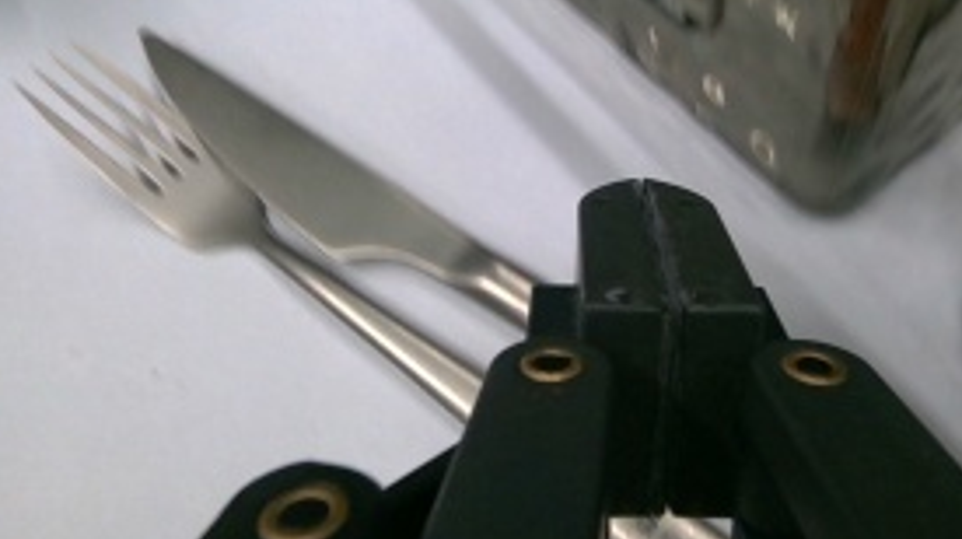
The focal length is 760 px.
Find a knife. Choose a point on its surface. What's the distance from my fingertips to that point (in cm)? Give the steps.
Where the fingertips would meet: at (622, 229), depth ≈ 11.2 cm
Knife: at (358, 218), depth ≈ 16.8 cm
Ahead = object depth - fingertip depth = 16.8 - 11.2 = 5.6 cm
Right of the fingertips ≈ -5.4 cm
Down from the fingertips ≈ 0.1 cm
Total distance = sqrt(ahead^2 + right^2 + down^2) = sqrt(5.6^2 + (-5.4)^2 + 0.1^2) = 7.8 cm
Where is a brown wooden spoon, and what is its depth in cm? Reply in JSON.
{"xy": [855, 57], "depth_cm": 11.9}
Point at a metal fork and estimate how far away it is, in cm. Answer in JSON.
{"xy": [159, 166], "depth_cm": 19.3}
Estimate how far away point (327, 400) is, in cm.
15.4
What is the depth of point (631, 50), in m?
0.18
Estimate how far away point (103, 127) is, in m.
0.20
